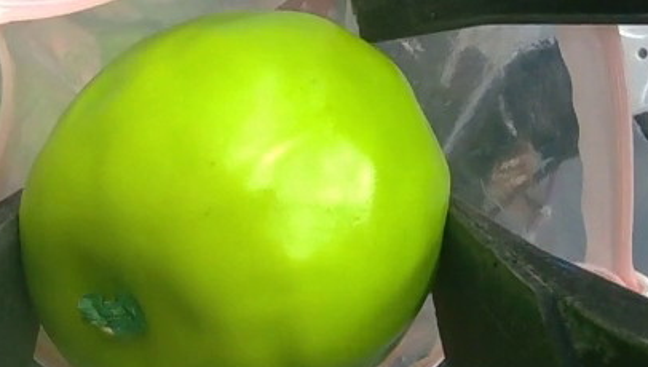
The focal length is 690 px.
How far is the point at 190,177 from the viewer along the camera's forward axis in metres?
0.102

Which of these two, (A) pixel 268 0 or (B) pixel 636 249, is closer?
(A) pixel 268 0

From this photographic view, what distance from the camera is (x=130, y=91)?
0.108m

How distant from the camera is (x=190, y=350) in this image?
0.357 ft

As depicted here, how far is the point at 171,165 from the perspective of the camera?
10.2cm

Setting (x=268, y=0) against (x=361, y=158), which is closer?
(x=361, y=158)

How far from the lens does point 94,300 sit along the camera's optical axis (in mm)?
110

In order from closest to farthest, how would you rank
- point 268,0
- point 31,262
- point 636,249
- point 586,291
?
point 586,291
point 31,262
point 268,0
point 636,249

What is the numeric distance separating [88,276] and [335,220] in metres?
0.041

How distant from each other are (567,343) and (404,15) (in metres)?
0.089

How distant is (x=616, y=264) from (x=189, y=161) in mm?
143

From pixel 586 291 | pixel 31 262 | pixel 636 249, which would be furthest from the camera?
pixel 636 249

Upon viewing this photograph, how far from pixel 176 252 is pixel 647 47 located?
0.435 metres

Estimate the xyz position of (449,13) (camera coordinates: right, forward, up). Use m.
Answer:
(0.027, 0.154, 0.038)

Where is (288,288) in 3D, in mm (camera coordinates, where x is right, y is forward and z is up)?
(-6, 105, -15)

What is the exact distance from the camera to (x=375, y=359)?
12.2 centimetres

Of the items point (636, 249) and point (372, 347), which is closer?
point (372, 347)

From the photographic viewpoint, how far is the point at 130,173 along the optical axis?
0.338 ft

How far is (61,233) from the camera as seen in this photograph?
11.0 cm

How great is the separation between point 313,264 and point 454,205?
0.039m

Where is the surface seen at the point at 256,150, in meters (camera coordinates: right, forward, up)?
(-0.010, 0.104, 0.005)

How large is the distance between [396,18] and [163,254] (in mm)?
80

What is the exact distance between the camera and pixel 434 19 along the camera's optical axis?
156 mm
